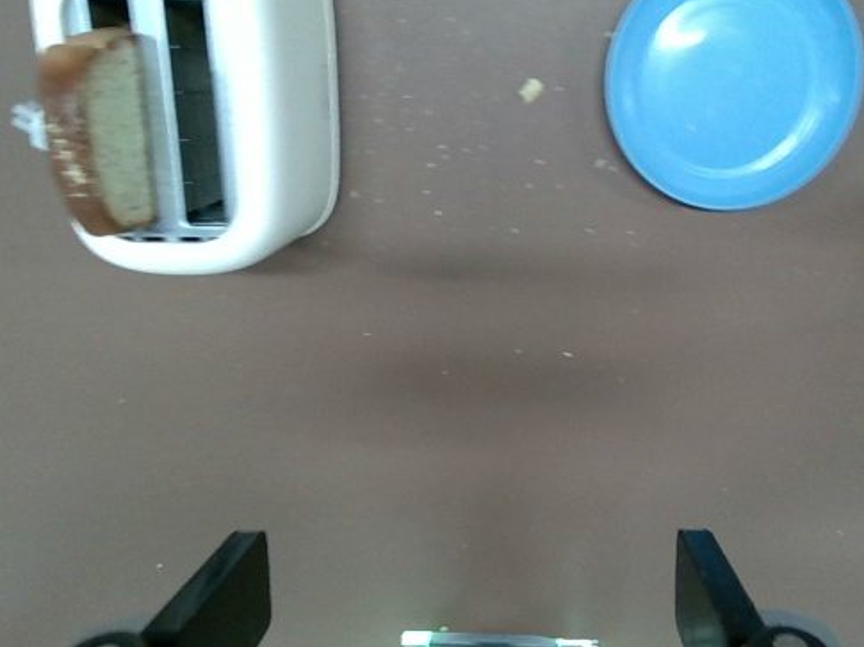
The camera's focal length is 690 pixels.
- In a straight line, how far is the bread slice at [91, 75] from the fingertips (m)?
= 0.314
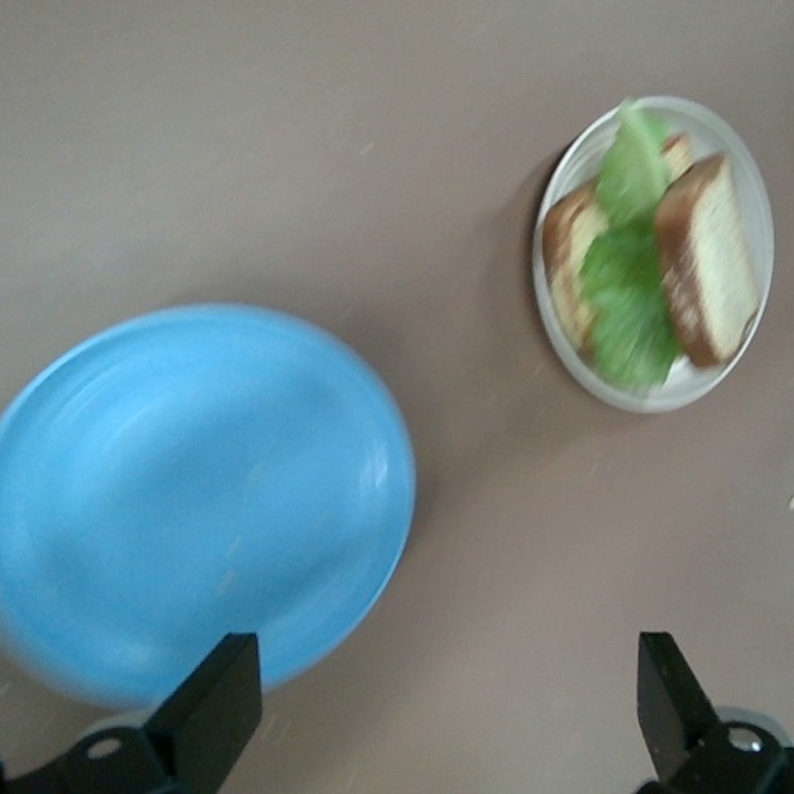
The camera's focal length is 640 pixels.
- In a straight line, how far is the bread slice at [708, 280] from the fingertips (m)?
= 0.252
